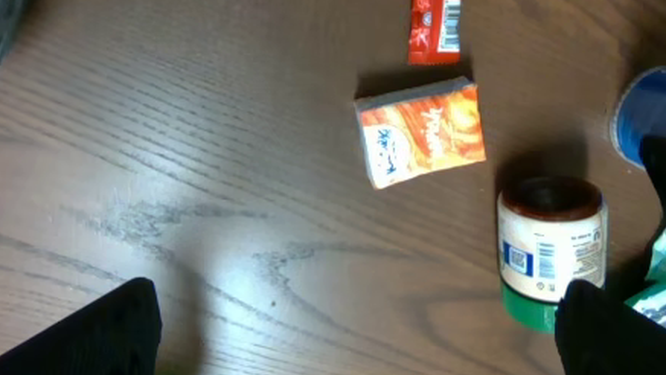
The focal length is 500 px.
**If one arm comes in from the left edge of the photo and another from the right, which arm is farther from the green lid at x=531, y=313, right or left?
1) left
2) right**
1) left

**In a horizontally flipped copy of this image, which side of the green lid would the orange packet at x=419, y=124 be on, right or left?
1) left
2) right**
2) right

